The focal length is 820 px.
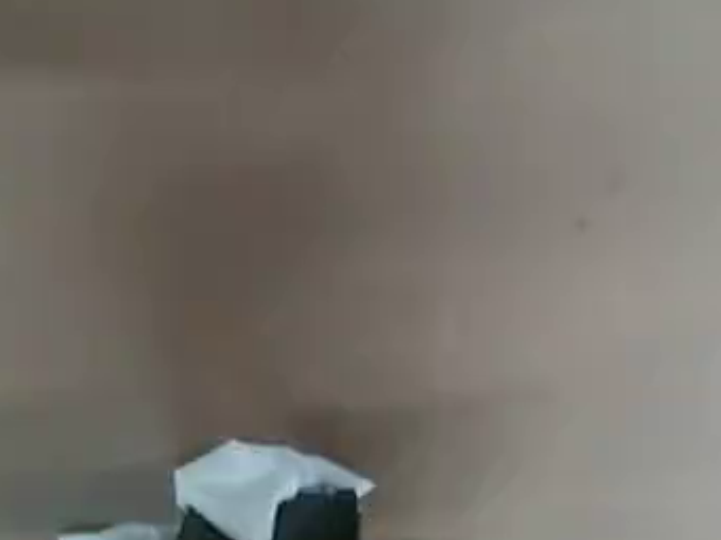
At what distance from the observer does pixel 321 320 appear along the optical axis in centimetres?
15.2

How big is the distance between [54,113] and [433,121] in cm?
6.1

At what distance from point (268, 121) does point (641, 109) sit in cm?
6.4

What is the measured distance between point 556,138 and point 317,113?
0.042 metres

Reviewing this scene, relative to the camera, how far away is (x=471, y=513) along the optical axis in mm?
184

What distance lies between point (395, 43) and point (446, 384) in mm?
69

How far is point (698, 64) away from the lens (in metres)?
0.139

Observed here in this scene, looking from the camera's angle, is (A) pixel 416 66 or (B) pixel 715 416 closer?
(A) pixel 416 66

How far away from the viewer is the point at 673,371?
0.567ft

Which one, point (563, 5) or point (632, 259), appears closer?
point (563, 5)

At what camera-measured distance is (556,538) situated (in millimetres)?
193

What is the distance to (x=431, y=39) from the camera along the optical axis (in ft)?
0.425

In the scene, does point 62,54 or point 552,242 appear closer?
point 62,54

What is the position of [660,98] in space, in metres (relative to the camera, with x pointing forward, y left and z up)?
(0.141, -0.051, 0.029)

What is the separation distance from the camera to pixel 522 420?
0.173 meters

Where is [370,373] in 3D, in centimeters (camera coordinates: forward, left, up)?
(16.0, -0.2, -2.0)

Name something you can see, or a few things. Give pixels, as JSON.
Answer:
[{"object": "tissue", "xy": [236, 481]}]

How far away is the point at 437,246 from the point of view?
0.149 m
